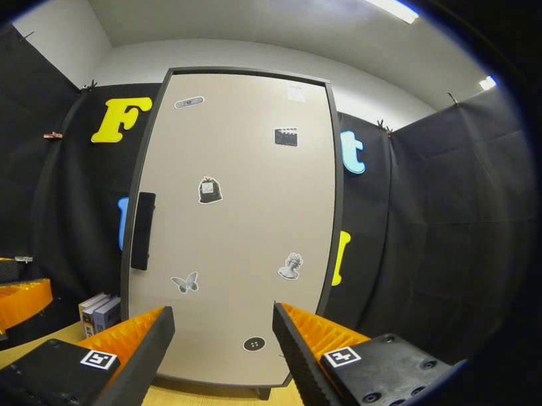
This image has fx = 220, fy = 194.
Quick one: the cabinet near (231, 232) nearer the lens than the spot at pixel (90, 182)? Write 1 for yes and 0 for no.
1
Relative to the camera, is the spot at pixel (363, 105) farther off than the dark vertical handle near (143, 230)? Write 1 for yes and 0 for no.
1
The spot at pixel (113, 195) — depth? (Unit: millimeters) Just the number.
694
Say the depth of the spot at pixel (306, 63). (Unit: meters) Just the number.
1.308
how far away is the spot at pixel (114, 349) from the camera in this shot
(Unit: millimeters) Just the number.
58
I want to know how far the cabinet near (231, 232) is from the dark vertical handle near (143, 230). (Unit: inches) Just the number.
5.5
